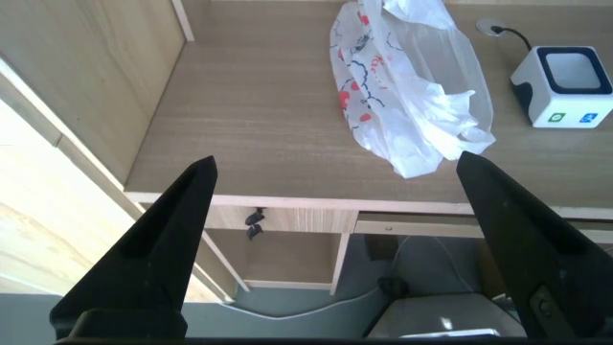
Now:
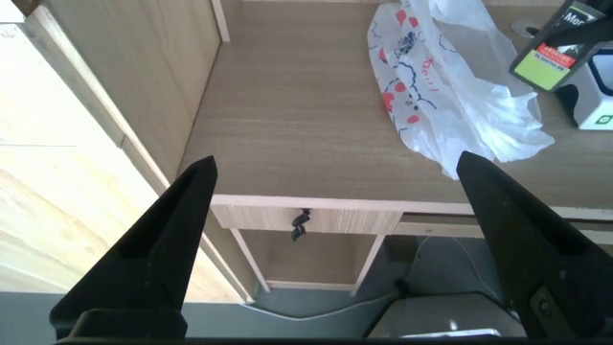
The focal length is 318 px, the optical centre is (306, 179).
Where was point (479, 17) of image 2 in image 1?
[439, 16]
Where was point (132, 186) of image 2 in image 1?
[78, 185]
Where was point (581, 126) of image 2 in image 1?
[535, 125]
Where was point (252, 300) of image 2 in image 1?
[231, 299]
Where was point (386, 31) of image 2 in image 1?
[347, 29]
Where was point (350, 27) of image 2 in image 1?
[315, 26]
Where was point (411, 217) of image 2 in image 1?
[367, 215]
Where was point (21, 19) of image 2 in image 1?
out of view
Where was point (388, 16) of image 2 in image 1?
[350, 15]
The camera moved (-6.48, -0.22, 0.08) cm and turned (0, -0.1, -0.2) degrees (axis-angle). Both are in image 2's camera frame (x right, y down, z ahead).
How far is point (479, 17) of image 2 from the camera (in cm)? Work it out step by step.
Match in image 1: (439, 16)
Lens distortion: small
Without the rotation = (439, 16) rotated by (0, 0.1, 0.2) degrees = (440, 16)
Parallax in x = 440 - 479 = -39 px
Pixels from centre = 440 - 306 = 134 px
Depth = (focal length · move right - pixels from centre · move ahead) / parallax = (318 · (-6.48) - 134 · 0.08) / (-39) = (-2060.64 - 10.72) / (-39) = -2071.36 / (-39) = 53.1 cm
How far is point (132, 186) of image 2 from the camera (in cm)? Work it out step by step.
Match in image 1: (78, 185)
Lens distortion: small
Without the rotation = (78, 185) rotated by (0, 0.1, 0.2) degrees = (79, 184)
Parallax in x = 79 - 132 = -53 px
Pixels from centre = 79 - 306 = -227 px
Depth = (focal length · move right - pixels from centre · move ahead) / parallax = (318 · (-6.48) - (-227) · 0.08) / (-53) = (-2060.64 - (-18.16)) / (-53) = -2042.48 / (-53) = 38.5 cm
